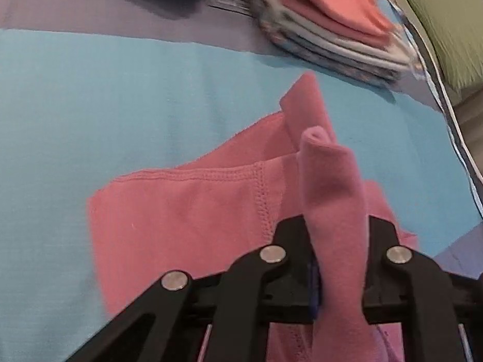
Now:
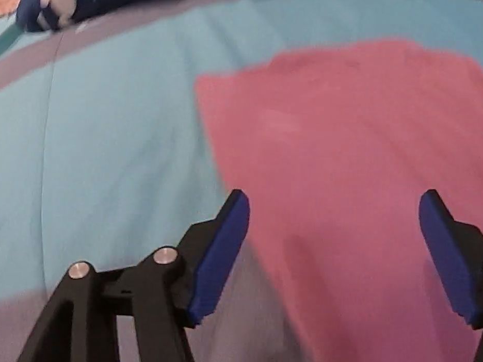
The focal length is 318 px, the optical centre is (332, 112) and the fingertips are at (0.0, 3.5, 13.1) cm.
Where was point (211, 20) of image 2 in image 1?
[206, 72]
